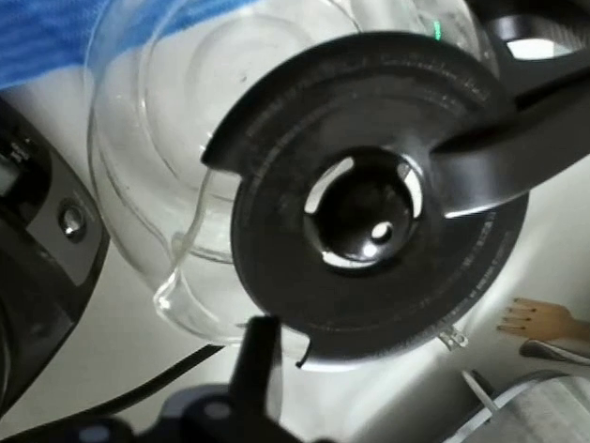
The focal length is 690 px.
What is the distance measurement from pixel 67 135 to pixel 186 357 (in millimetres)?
129

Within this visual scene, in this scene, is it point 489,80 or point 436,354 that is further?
point 436,354

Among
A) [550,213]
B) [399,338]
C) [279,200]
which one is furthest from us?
[550,213]

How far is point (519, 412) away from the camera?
0.36m

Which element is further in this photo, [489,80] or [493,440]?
[493,440]

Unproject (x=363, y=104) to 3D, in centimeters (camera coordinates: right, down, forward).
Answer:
(1.7, -2.8, 16.8)

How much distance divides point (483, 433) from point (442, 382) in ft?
0.19

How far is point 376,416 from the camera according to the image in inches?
16.54

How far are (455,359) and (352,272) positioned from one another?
25.4 cm

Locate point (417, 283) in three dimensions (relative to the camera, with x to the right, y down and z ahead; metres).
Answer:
(0.036, 0.018, 0.198)

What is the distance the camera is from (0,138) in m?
0.27

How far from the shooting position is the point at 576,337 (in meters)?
0.44

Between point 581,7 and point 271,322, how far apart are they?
6.76 inches

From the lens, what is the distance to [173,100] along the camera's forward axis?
28.1 centimetres

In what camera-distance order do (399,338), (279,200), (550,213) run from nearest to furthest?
1. (279,200)
2. (399,338)
3. (550,213)

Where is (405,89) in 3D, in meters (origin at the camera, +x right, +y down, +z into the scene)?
(0.027, -0.032, 0.170)

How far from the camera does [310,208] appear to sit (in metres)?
0.18

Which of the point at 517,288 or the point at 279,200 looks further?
the point at 517,288

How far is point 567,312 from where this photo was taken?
1.397ft

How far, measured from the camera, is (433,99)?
173mm

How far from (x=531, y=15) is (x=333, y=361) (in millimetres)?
157

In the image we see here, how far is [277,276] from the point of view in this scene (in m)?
0.18

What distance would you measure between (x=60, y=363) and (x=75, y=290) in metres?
0.07
